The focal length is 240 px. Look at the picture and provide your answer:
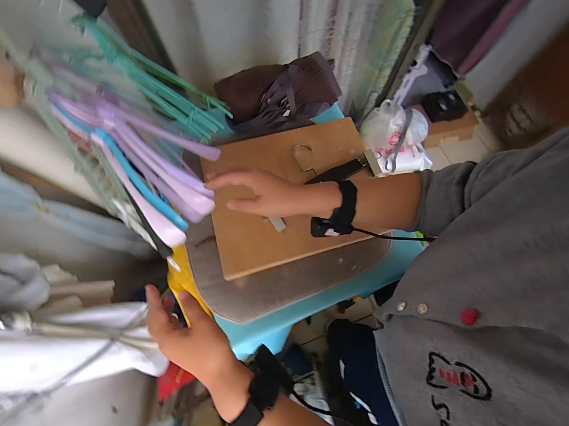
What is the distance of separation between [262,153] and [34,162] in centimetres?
54.0

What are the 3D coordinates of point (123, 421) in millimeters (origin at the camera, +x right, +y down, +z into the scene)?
(-444, 579, 666)

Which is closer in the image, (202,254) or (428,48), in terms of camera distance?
(202,254)

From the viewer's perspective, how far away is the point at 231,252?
0.474 metres

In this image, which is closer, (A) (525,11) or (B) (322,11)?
(B) (322,11)

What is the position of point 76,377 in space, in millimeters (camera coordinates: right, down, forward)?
(-397, 315, 459)

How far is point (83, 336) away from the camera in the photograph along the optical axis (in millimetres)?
470

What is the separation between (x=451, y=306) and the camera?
0.786 feet

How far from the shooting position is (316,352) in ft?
3.856

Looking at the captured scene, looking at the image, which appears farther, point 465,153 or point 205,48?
point 465,153

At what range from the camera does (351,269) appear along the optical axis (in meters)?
0.510

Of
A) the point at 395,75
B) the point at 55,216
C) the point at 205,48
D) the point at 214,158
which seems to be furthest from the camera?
the point at 395,75

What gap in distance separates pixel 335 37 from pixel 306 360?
1.290 m

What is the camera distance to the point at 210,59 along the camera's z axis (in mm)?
744

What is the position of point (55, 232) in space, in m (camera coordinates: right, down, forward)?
(-0.637, 0.055, 0.670)

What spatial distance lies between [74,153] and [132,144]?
9.6cm

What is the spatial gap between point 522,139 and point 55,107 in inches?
82.96

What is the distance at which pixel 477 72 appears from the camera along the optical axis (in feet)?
5.045

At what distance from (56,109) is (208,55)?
52.9 cm

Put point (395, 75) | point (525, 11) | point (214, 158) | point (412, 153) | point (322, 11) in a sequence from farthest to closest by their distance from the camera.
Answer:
point (525, 11)
point (412, 153)
point (395, 75)
point (322, 11)
point (214, 158)

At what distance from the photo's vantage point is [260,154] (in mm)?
535

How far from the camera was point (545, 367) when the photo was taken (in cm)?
15.6

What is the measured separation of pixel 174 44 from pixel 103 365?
848mm
